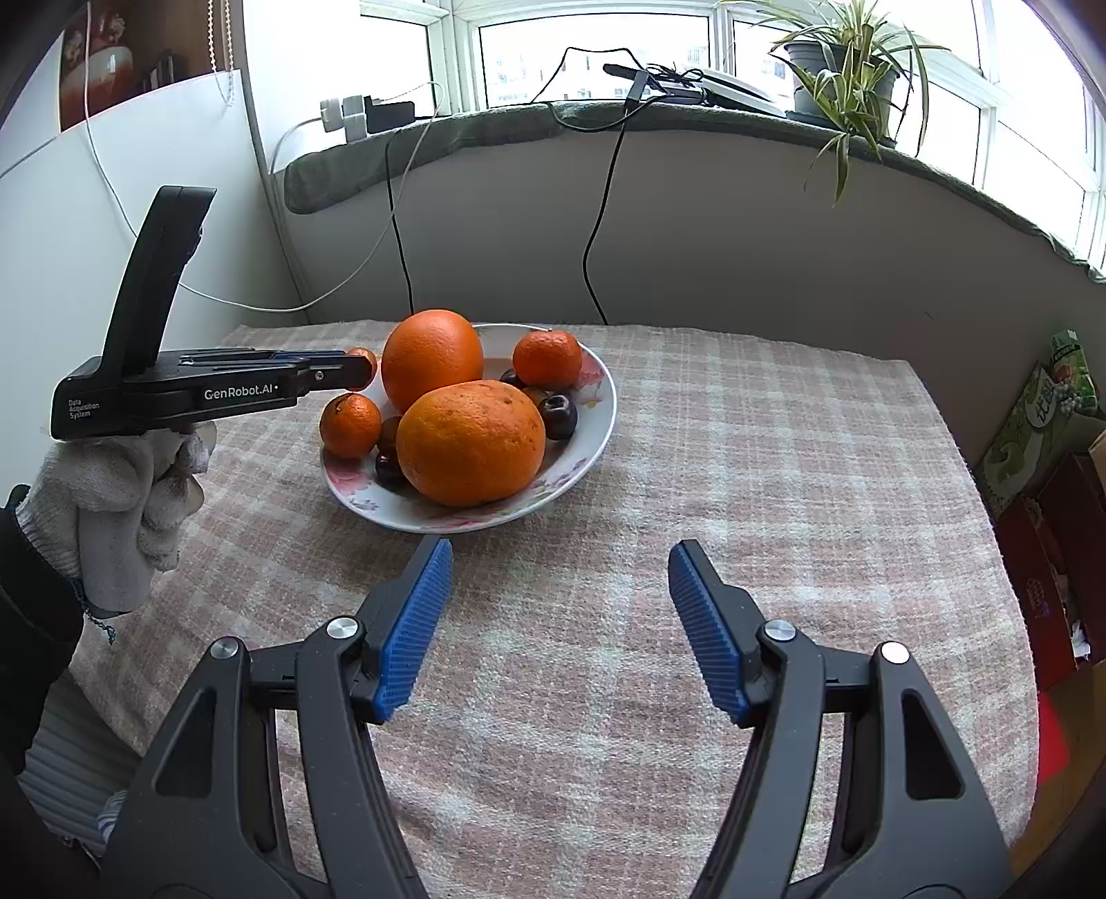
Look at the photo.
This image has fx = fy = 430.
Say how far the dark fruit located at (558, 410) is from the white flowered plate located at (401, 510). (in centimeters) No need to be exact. About 10 cm, straight-line.
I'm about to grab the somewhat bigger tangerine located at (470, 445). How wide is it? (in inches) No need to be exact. It measures about 3 in.
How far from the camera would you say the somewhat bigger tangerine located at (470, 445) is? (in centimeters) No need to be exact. Close to 18 cm.
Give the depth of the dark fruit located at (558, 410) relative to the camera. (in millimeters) Close to 228 mm.
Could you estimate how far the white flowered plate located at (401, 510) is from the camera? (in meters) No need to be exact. About 0.20 m.
